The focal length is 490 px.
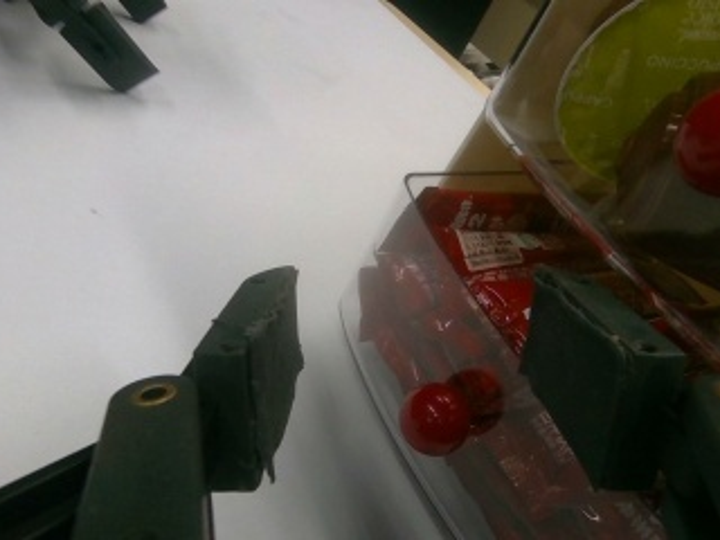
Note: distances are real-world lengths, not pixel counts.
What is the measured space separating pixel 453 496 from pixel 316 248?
0.409 ft

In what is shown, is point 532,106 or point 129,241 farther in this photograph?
point 129,241

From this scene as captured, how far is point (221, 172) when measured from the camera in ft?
0.80

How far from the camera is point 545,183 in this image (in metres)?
0.12

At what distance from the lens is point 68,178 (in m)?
0.20

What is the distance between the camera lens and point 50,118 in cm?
22.2

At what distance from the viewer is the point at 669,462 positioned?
6.7 centimetres

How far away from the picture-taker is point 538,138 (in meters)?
0.13

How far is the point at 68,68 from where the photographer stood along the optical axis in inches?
9.89

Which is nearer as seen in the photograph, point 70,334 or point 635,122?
point 635,122

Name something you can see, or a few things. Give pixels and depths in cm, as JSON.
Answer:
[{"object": "small red knob", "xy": [433, 415], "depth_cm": 10.4}]

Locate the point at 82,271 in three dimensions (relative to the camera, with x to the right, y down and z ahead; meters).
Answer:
(-0.099, 0.000, 0.176)

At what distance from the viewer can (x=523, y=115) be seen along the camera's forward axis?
0.418ft

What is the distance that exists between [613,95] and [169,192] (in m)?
0.18

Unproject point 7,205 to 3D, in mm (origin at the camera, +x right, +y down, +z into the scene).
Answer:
(-130, -24, 182)

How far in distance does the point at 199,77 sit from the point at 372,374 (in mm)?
217

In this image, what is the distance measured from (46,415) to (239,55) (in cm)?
26.9

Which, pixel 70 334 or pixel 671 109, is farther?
pixel 70 334
